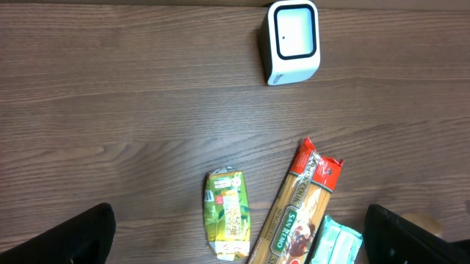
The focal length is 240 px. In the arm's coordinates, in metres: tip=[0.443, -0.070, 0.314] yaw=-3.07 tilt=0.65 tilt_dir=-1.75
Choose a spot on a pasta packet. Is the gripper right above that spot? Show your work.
Pasta packet: pixel (225, 198)
Where the gripper would land: (199, 184)
Offset right in the picture ≈ 0.039 m
Offset up in the picture ≈ -0.020 m
Picture right, in the arm's axes = (cos(yaw), sin(yaw)) = (cos(-3.07), sin(-3.07)) = (-0.997, -0.072)
Picture up, in the arm's axes = (-sin(yaw), cos(yaw)) = (0.072, -0.997)
Move = offset right · picture right + offset up · picture up = 0.039 · (-0.997, -0.072) + (-0.020) · (0.072, -0.997) = (-0.040, 0.017) m
Goal = tip + move = (0.443, -0.070) + (-0.040, 0.017) = (0.403, -0.053) m
Length of the move = √((-0.040)² + 0.017²) = 0.043 m
Lined up (within 0.02 m)? 0.043 ≥ 0.02, so no
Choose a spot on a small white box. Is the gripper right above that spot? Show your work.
Small white box: pixel (289, 37)
Where the gripper would land: (199, 184)
Offset right in the picture ≈ 0.133 m
Offset up in the picture ≈ 0.239 m
Picture right, in the arm's axes = (cos(yaw), sin(yaw)) = (cos(-3.07), sin(-3.07)) = (-0.997, -0.072)
Picture up, in the arm's axes = (-sin(yaw), cos(yaw)) = (0.072, -0.997)
Move = offset right · picture right + offset up · picture up = 0.133 · (-0.997, -0.072) + 0.239 · (0.072, -0.997) = (-0.115, -0.248) m
Goal = tip + move = (0.443, -0.070) + (-0.115, -0.248) = (0.328, -0.318) m
Length of the move = √((-0.115)² + (-0.248)²) = 0.273 m
Lined up (within 0.02 m)? 0.273 ≥ 0.02, so no
